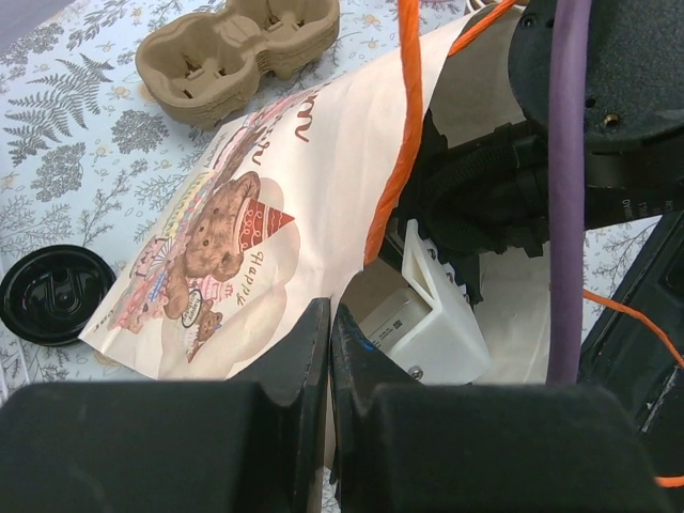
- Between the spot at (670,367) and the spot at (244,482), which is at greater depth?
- Probably the spot at (670,367).
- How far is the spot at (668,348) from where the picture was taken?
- Roughly 0.392 m from the viewpoint.
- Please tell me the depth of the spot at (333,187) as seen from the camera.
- Depth: 0.164 m.
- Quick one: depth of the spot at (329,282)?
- Around 0.145 m.
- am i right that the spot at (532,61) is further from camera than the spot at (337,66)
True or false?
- false
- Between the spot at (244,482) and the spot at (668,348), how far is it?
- Just about 0.489 m.
